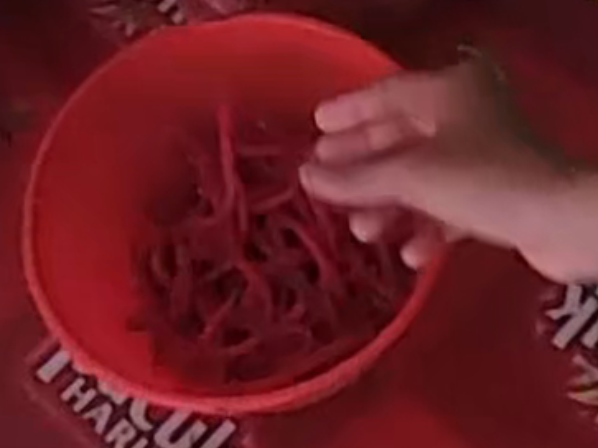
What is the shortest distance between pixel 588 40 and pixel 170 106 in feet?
0.981

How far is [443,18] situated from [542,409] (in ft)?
0.929

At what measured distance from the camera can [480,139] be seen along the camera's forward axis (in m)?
0.514

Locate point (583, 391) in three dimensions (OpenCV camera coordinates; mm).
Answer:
(173, 102, 740)

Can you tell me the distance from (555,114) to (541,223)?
349 millimetres

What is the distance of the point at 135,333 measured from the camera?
0.766 metres

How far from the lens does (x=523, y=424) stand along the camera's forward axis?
74.6 centimetres

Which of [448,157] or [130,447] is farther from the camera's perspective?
[130,447]

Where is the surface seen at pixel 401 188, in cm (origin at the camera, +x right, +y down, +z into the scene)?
(4.3, -1.5, 51.9)

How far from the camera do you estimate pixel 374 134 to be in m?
0.609

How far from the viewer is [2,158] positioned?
34.44 inches

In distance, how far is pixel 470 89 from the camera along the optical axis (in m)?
0.545

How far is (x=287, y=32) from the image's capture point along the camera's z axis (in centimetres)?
73.0

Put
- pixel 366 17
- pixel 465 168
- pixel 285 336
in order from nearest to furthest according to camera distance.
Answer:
pixel 465 168 < pixel 285 336 < pixel 366 17

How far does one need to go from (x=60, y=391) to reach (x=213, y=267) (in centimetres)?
13.1

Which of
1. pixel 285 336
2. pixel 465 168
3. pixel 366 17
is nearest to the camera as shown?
pixel 465 168

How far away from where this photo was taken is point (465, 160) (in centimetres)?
50.7

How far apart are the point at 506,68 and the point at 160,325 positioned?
29.5 cm

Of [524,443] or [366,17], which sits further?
[366,17]

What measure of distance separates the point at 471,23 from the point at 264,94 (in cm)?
18.2

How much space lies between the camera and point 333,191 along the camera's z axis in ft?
1.792

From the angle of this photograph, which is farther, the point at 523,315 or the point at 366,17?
the point at 366,17

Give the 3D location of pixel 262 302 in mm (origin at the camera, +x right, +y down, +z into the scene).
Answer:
(-21, 45, 721)
